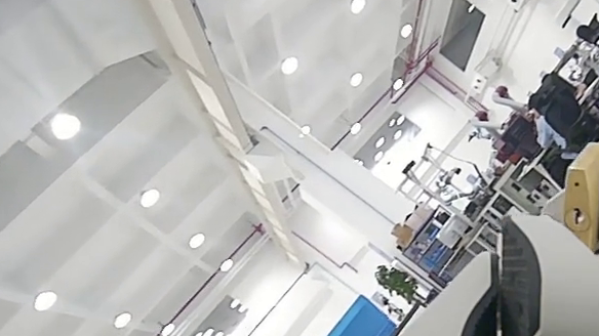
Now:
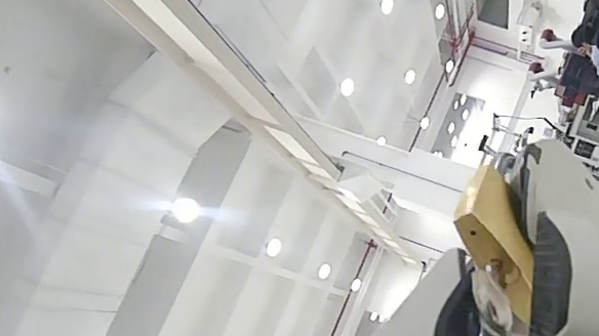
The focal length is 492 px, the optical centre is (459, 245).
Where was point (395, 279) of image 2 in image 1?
[271, 272]
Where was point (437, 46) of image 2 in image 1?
[392, 61]
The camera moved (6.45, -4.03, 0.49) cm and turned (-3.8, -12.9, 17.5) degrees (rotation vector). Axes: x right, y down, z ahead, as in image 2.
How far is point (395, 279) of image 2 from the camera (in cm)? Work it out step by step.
In image 1: (271, 272)
Lens distortion: small
With the camera's turn undone = (271, 272) rotated by (3.8, 12.9, -17.5) degrees = (399, 275)
Shift in x = 399 - 395 = 4 px, too small to triangulate
Depth ≈ 702.4 cm
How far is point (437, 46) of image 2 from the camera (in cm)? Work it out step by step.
In image 1: (392, 61)
Lens distortion: small
With the camera's turn undone = (392, 61) rotated by (3.8, 12.9, -17.5) degrees = (444, 39)
Shift in x = 444 - 437 = 7 px, too small to triangulate
Depth ≈ 692.3 cm
